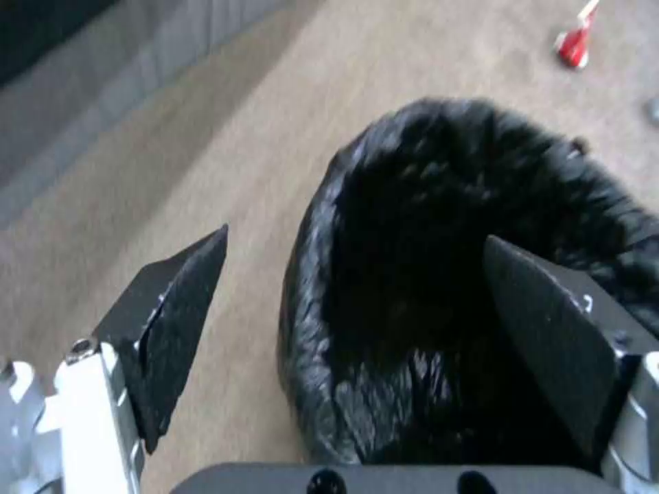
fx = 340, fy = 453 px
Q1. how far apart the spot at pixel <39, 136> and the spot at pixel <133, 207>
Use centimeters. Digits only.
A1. 11.0

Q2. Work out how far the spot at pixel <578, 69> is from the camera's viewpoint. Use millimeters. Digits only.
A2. 832

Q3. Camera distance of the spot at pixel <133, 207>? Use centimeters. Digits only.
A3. 44.3

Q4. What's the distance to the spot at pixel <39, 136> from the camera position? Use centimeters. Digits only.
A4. 37.9

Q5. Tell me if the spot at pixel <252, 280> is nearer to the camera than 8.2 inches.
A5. no

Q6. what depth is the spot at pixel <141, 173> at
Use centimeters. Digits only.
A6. 46.3

